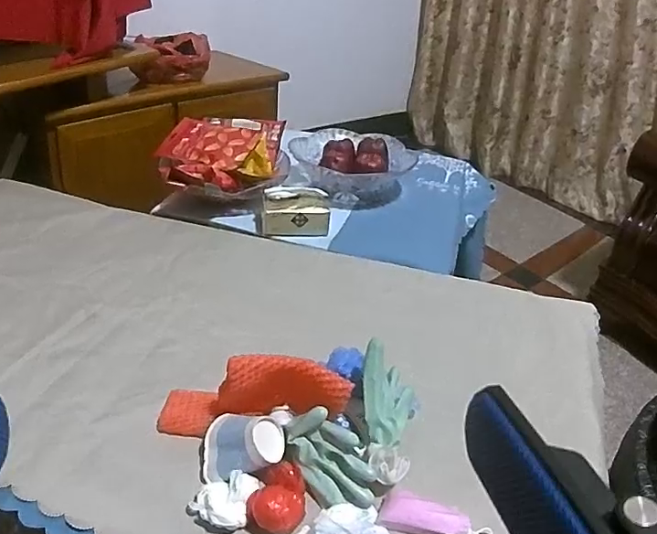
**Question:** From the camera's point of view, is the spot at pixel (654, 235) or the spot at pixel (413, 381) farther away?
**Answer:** The spot at pixel (654, 235).

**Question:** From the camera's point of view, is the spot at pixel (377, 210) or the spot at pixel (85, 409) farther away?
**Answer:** The spot at pixel (377, 210).

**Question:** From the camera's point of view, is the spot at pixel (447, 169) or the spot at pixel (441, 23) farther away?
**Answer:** The spot at pixel (441, 23).

